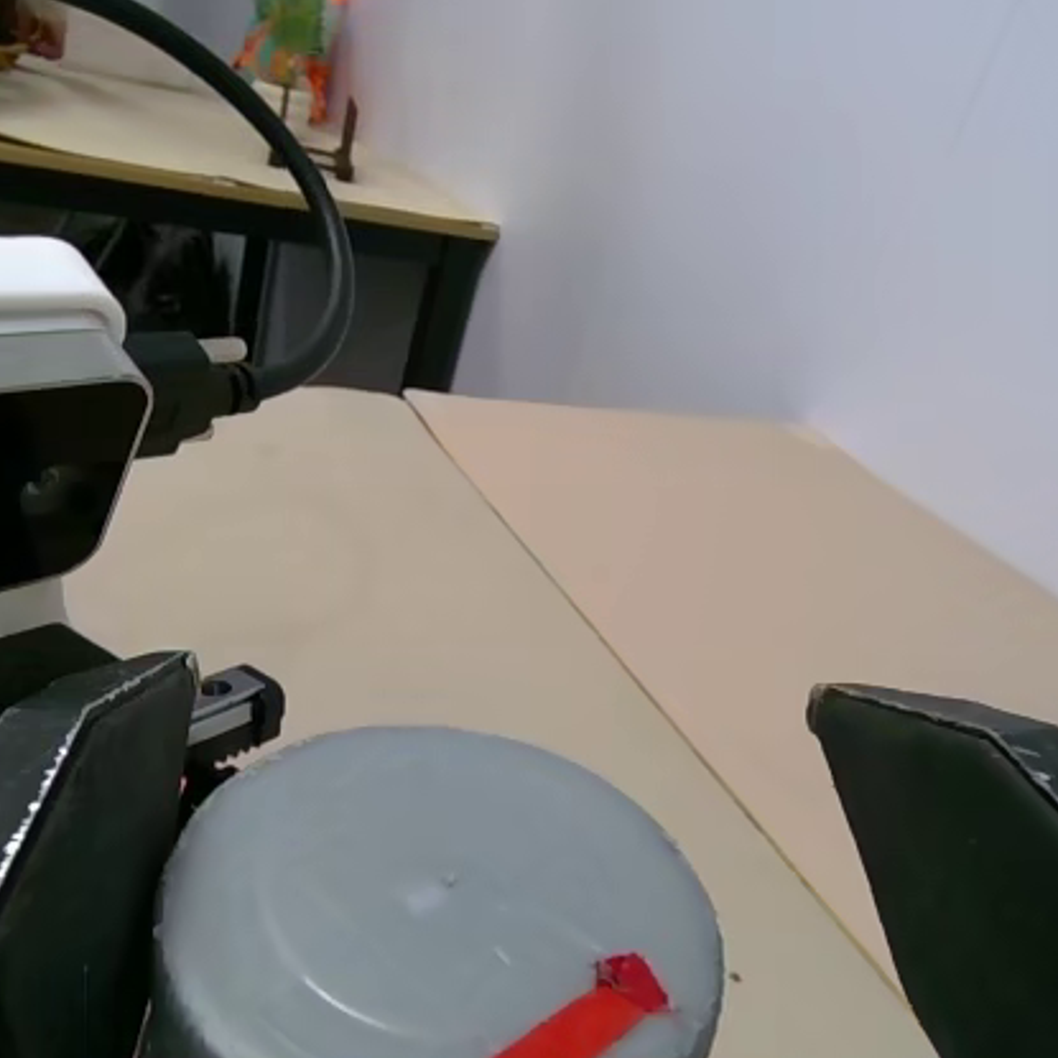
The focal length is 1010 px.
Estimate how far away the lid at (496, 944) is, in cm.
7.6
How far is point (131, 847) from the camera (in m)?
0.076
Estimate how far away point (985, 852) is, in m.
0.074
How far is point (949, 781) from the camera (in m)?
0.079
